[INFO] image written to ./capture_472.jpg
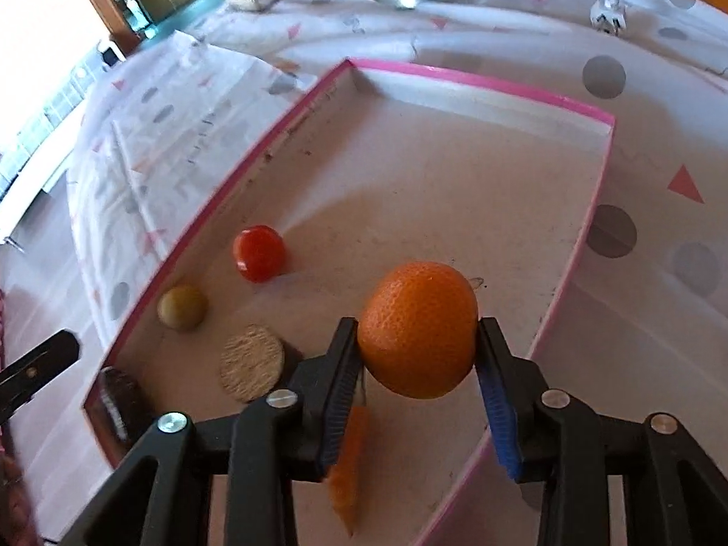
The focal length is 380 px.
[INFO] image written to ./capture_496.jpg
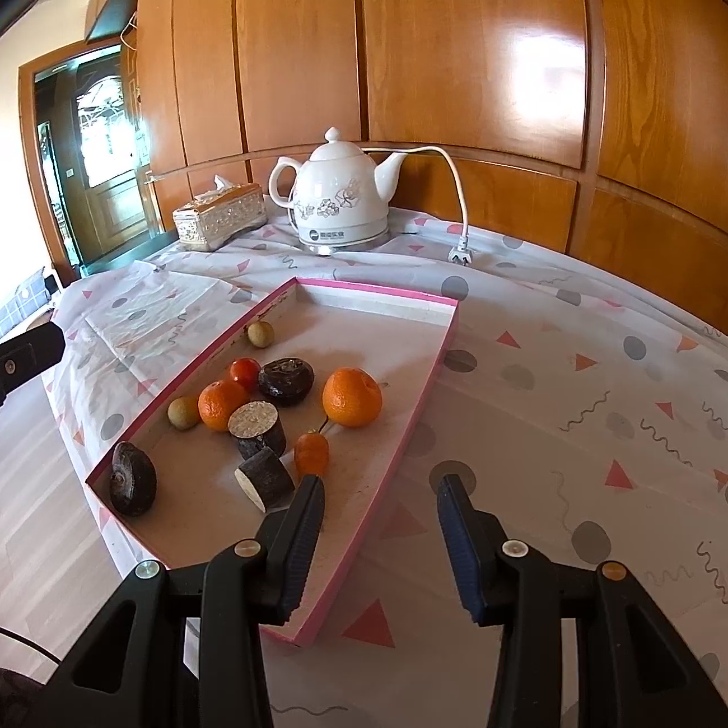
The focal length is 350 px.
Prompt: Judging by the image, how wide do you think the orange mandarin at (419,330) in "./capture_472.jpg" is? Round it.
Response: about 3 centimetres

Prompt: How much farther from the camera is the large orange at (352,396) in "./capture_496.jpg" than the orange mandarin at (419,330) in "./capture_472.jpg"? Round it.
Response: 13 centimetres

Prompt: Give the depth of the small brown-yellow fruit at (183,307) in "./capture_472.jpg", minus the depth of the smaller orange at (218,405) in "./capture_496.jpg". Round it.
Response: -5 centimetres

